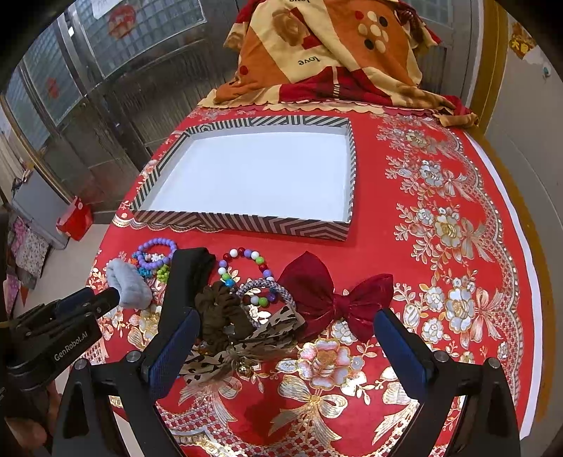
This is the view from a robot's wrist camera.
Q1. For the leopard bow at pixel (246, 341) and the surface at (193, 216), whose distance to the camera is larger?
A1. I think the surface at (193, 216).

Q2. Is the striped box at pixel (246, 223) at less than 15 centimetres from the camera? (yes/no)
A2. No

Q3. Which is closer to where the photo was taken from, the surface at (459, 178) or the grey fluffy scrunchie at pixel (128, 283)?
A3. The grey fluffy scrunchie at pixel (128, 283), I think.

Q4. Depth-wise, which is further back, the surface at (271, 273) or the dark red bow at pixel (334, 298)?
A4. The surface at (271, 273) lies farther out.

